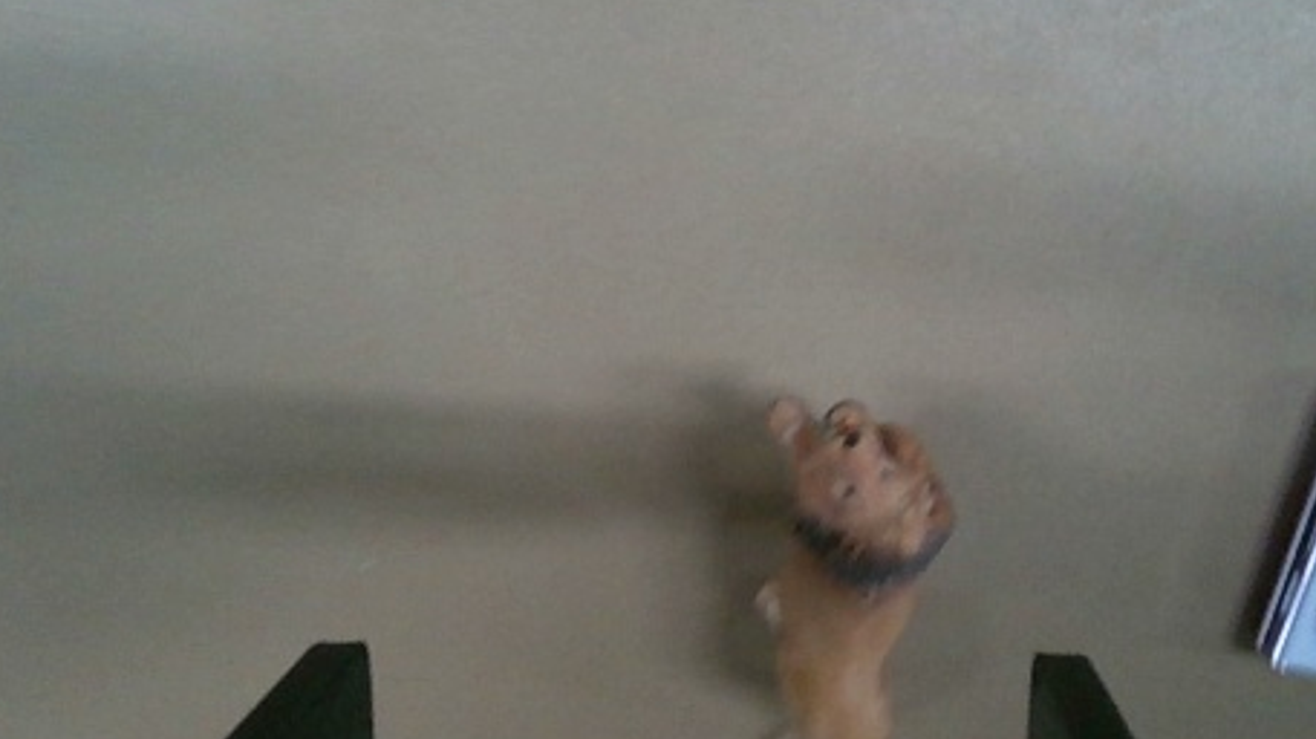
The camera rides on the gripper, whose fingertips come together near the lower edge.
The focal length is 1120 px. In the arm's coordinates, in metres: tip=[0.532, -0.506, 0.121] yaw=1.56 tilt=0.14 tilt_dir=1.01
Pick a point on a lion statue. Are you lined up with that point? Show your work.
Lion statue: pixel (852, 604)
Where the gripper would land: (675, 464)
Offset right in the picture: about 0.036 m
Offset up in the picture: about -0.017 m
Picture right, in the arm's axes = (cos(yaw), sin(yaw)) = (cos(1.56), sin(1.56)) = (0.011, 1.000)
Picture up, in the arm's axes = (-sin(yaw), cos(yaw)) = (-1.000, 0.011)
Move = offset right * picture right + offset up * picture up = 0.036 * (0.011, 1.000) + (-0.017) * (-1.000, 0.011) = (0.017, 0.036) m
New position = tip + move = (0.532, -0.506) + (0.017, 0.036) = (0.549, -0.470) m
Length of the move = sqrt(0.017^2 + 0.036^2) = 0.040 m
Lined up (within 0.02 m)? 0.040 >= 0.02, so no
